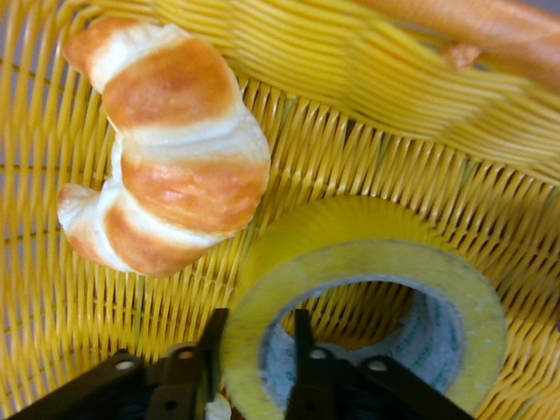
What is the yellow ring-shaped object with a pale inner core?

It is a roll of tape.

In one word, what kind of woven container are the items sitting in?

Basket

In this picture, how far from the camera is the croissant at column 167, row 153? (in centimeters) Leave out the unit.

9.8

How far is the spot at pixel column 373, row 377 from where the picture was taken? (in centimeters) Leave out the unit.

10.7

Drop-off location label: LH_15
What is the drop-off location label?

The drop-off location label is LH_15.

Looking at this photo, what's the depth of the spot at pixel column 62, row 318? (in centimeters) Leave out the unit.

17.5

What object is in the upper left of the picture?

It is a croissant.

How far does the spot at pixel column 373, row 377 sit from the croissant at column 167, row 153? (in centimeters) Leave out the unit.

9.4

